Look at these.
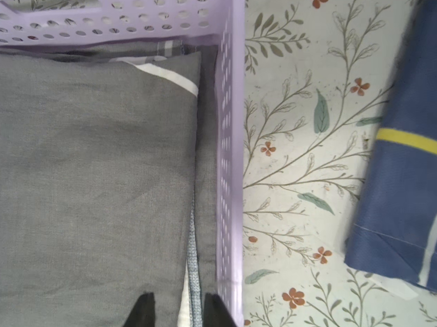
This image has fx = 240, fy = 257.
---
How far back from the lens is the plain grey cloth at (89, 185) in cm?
17.5cm
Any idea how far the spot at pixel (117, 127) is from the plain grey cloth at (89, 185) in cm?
4.9cm
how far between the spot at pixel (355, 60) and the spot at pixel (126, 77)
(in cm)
19.3cm
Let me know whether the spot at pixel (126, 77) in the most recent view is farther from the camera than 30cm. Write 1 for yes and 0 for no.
0
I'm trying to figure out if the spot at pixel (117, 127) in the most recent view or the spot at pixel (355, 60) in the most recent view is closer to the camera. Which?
the spot at pixel (117, 127) in the most recent view
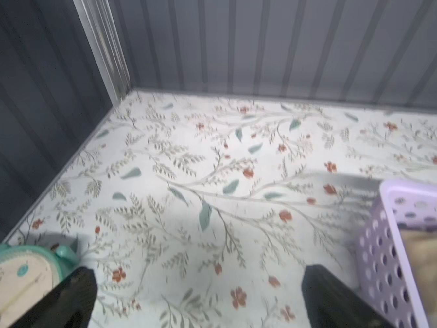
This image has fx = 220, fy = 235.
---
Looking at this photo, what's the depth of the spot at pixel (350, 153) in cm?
35.3cm
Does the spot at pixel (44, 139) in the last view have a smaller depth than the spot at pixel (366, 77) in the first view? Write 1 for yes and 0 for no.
0
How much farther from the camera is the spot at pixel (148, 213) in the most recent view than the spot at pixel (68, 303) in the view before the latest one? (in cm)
9.7cm
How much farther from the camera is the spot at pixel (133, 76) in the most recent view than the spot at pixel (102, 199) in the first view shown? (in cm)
30.5cm
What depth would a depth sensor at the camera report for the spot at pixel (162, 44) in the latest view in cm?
42.1cm
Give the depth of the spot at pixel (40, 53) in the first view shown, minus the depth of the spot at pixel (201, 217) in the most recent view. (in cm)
-9.6cm
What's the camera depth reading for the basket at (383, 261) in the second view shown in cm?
19.9cm
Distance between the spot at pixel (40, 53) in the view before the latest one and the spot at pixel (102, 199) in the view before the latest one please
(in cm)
12.9cm
